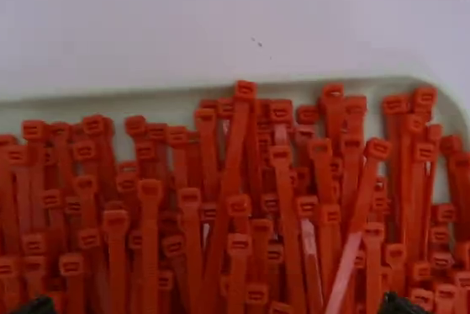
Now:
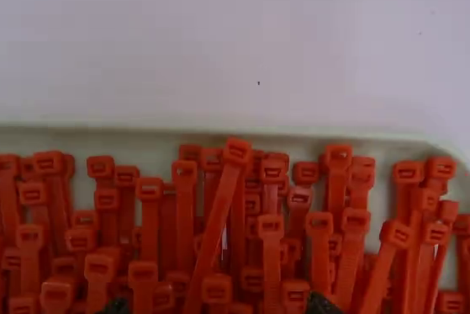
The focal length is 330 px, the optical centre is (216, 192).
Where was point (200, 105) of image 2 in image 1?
[212, 68]
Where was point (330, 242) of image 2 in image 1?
[331, 165]
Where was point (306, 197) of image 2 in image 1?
[310, 133]
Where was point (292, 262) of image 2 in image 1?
[302, 187]
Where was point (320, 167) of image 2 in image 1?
[319, 108]
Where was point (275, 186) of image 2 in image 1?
[283, 125]
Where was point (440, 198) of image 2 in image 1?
[427, 124]
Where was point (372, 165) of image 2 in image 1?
[363, 100]
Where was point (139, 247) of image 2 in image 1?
[174, 188]
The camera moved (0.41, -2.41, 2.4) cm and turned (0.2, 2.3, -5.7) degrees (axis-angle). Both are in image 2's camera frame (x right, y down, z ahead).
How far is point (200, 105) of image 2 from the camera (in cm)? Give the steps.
In image 1: (212, 68)
Lens distortion: small
With the camera's turn undone = (212, 68) rotated by (-0.2, -2.3, 5.7) degrees = (211, 69)
Shift in y = 69 - 105 = -36 px
Pixels from centre = 69 - 192 = -123 px
Depth = (focal length · move down - pixels from centre · move ahead) / shift = (330 · (-2.41) - (-123) · 2.4) / (-36) = (-795.3 - (-295.2)) / (-36) = -500.1 / (-36) = 13.9 cm
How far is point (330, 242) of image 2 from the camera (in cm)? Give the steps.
In image 1: (331, 165)
Lens distortion: small
With the camera's turn undone = (331, 165) rotated by (-0.2, -2.3, 5.7) degrees = (318, 177)
Shift in y = 177 - 242 = -65 px
Pixels from centre = 177 - 192 = -15 px
Depth = (focal length · move down - pixels from centre · move ahead) / shift = (330 · (-2.41) - (-15) · 2.4) / (-65) = (-795.3 - (-36)) / (-65) = -759.3 / (-65) = 11.7 cm
